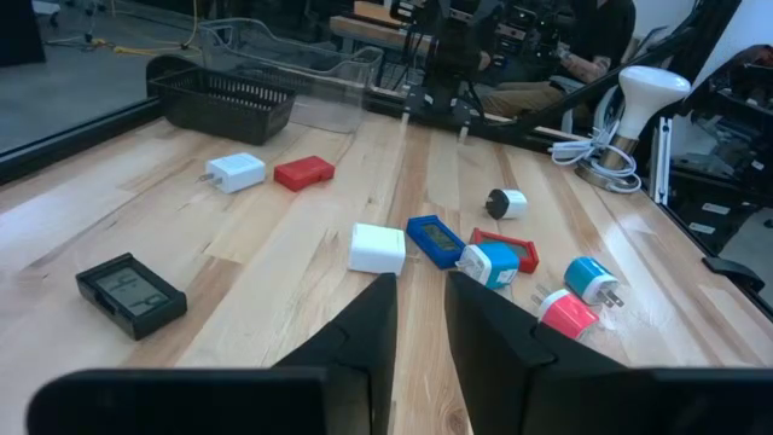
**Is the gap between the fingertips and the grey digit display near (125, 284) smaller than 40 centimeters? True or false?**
True

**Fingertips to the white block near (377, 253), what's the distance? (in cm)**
20.9 centimeters

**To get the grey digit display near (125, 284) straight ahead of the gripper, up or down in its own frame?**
Down

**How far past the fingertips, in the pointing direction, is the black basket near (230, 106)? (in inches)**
15.4 inches

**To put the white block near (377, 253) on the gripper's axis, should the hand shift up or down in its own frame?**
Down

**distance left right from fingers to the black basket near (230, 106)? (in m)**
Left by 0.203 meters

